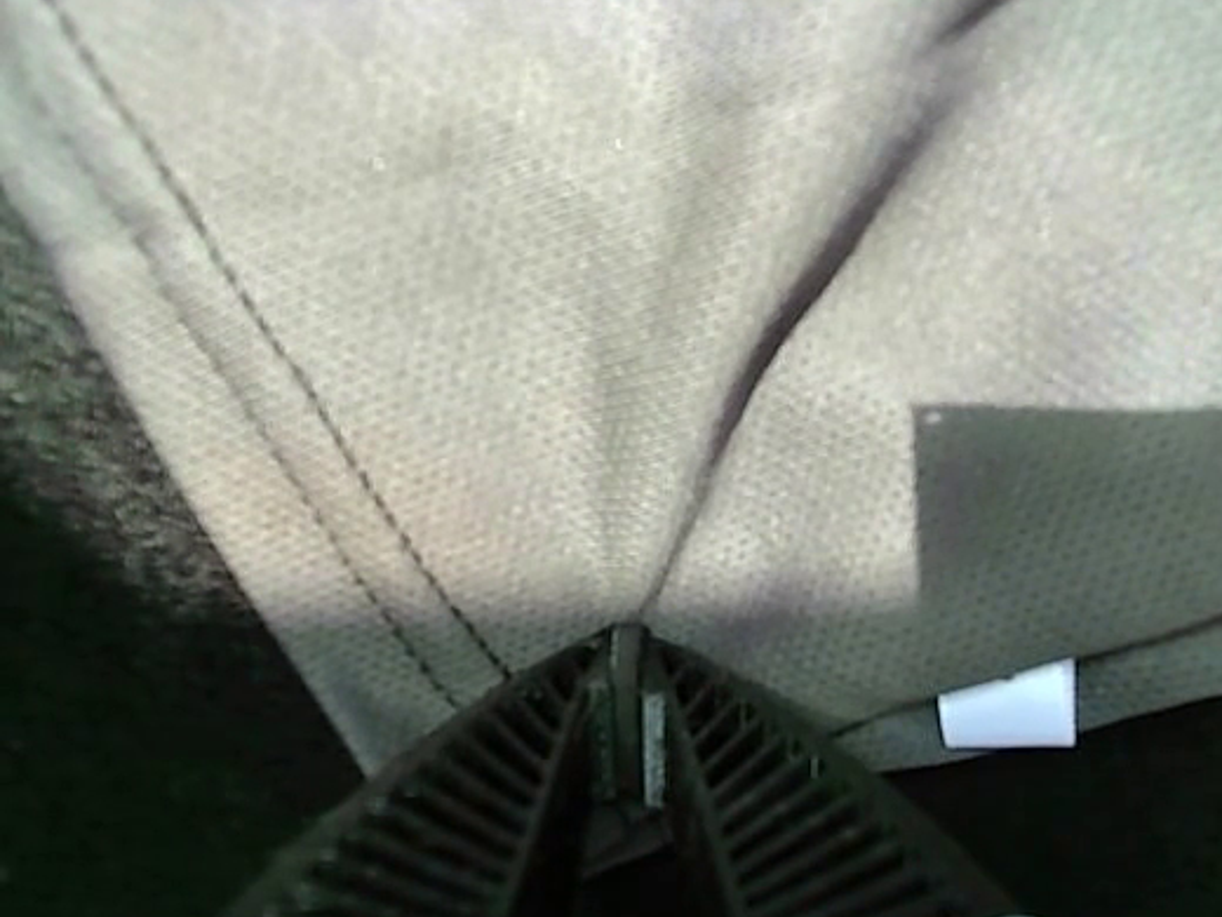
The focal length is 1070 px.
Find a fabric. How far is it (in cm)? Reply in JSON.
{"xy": [529, 285], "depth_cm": 12.4}
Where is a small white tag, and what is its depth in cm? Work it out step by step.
Location: (1025, 708)
Opposite edges: (938, 707), (1074, 703)
Apparent span = √((1074 − 938)² + (707 − 703)²) = 136 px
Physical span ≈ 1.6 cm
Distance = focal length × physical span ÷ apparent span = 1070 × 1.6 ÷ 136 = 12.6 cm
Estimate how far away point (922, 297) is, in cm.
12.1
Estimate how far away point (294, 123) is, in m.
0.121
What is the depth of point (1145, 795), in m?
0.139
